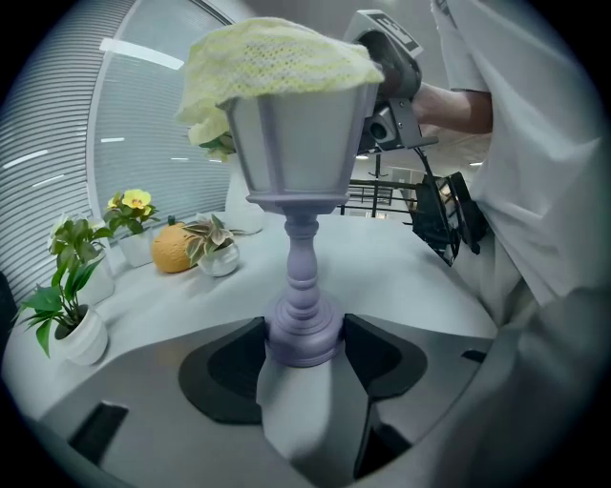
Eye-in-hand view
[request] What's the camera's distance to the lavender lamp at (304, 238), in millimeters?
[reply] About 75 millimeters.
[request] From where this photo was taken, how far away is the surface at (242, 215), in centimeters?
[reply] About 33.5 centimeters.
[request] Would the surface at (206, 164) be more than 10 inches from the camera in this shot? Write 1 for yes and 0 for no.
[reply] 1
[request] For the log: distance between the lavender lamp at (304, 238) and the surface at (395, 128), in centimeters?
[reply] About 13.5 centimeters.
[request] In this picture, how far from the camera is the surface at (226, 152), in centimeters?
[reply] About 28.3 centimeters.
